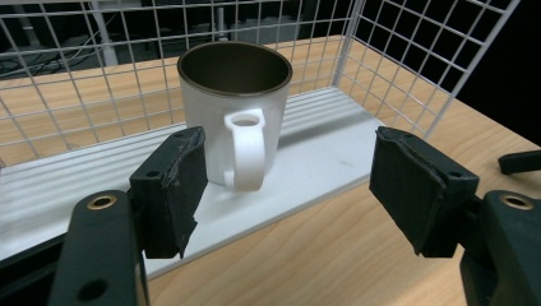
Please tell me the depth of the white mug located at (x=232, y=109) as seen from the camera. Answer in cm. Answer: 18.9 cm.
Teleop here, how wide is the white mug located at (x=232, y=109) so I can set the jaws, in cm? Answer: Around 7.5 cm across.
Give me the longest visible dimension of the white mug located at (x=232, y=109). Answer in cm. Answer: About 12.4 cm, I think.
